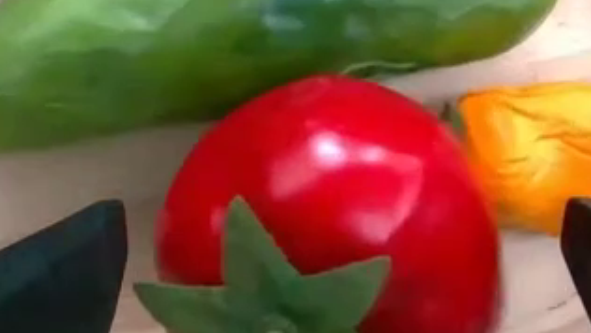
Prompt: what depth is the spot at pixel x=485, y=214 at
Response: 10.9 centimetres.

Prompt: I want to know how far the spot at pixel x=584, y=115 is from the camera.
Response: 14.0 centimetres.

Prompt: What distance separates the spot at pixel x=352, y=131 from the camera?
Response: 10.5 centimetres.

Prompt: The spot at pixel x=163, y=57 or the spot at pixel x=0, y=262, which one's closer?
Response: The spot at pixel x=0, y=262.

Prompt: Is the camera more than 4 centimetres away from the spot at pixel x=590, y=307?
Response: Yep.

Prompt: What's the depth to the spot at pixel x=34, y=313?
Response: 7.8 centimetres.

